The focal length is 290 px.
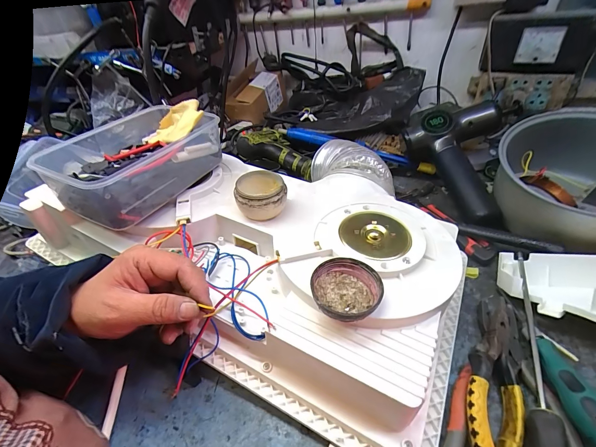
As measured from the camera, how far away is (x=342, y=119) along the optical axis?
0.686m

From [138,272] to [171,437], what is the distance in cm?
16.6

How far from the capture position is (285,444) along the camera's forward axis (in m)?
0.275

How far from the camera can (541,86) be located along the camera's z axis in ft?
1.893

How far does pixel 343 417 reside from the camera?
0.879 feet

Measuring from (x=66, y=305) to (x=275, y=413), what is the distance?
21.7 cm

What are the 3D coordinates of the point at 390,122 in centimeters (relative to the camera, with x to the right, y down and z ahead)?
(19.9, -21.6, 63.1)

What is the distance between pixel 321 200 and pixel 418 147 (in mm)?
281

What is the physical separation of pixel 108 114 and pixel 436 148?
69.5 cm

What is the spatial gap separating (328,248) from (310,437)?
0.180 m

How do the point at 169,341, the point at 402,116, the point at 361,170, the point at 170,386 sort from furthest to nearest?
the point at 402,116 > the point at 361,170 > the point at 170,386 > the point at 169,341

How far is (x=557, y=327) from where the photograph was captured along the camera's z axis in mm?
346

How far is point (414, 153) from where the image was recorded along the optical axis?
58.1cm

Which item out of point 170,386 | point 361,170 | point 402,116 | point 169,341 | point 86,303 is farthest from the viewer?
point 402,116

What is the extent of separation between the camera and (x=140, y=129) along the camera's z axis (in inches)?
25.39

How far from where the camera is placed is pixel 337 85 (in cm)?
70.1

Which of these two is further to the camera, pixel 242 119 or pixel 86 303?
pixel 242 119

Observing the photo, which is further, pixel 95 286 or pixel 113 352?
pixel 113 352

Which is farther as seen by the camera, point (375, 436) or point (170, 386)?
point (170, 386)

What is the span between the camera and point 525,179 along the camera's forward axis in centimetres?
40.9

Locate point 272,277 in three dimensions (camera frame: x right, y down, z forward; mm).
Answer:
(-30, 65, 353)

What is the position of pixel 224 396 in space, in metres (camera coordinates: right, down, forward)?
(-0.078, 0.183, 0.312)

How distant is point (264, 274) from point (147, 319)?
0.448 ft
